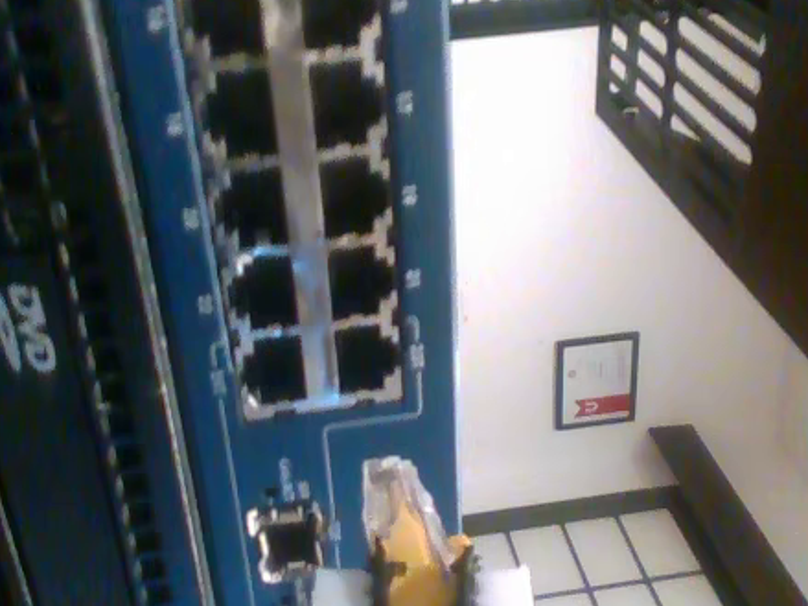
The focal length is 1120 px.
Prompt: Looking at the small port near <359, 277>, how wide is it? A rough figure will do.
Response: 10 millimetres

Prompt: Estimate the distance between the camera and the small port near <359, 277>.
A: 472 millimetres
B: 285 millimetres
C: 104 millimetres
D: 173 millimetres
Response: D: 173 millimetres

